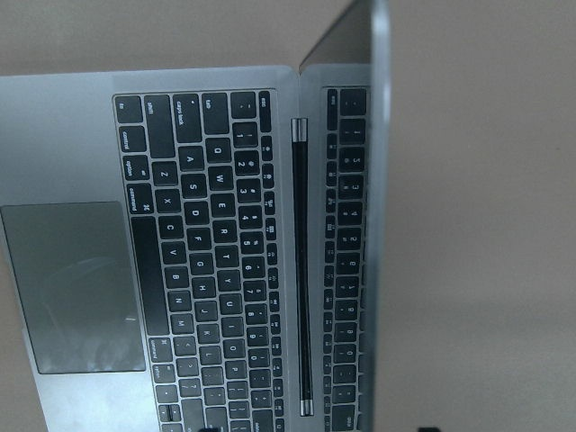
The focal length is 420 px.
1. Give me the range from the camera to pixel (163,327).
0.319 m
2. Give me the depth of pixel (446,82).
0.281 m
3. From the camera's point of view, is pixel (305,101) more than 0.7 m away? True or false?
false
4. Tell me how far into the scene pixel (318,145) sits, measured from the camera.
0.288 m
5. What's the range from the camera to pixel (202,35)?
0.271 m
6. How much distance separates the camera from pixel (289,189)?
0.293 m
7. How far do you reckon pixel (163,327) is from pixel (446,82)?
0.270 m
